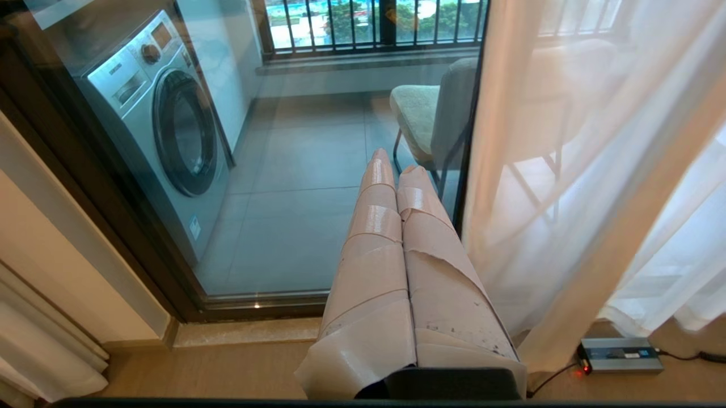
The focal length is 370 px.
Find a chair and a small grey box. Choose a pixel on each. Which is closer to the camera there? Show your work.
Chair: at (425, 119), depth ≈ 79.9 cm
Small grey box: at (621, 355), depth ≈ 116.4 cm
Comparison: 79.9 < 116.4
Closer: chair
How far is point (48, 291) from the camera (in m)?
1.03
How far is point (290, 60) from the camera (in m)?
0.71
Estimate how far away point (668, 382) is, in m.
1.14
